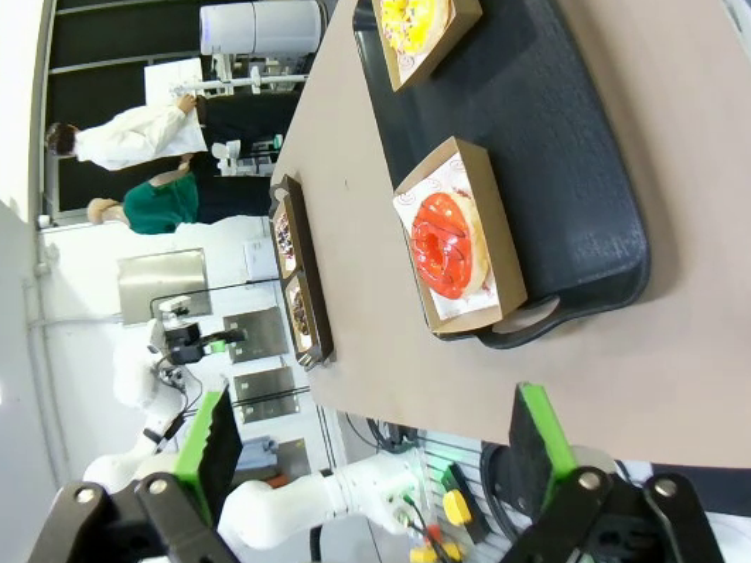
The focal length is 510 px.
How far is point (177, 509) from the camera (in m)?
0.083
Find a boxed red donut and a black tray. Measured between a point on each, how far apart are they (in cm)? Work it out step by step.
Boxed red donut: at (447, 202), depth ≈ 41.2 cm
Black tray: at (512, 92), depth ≈ 35.6 cm
Difference in the image plane ≈ 8.9 cm
Depth difference = 41.2 - 35.6 = 5.6 cm
Total distance = √(difference in the image plane² + depth difference²) = √(8.9² + 5.6²) = 10.5 cm
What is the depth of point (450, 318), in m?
0.447
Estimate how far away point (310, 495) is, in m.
0.985
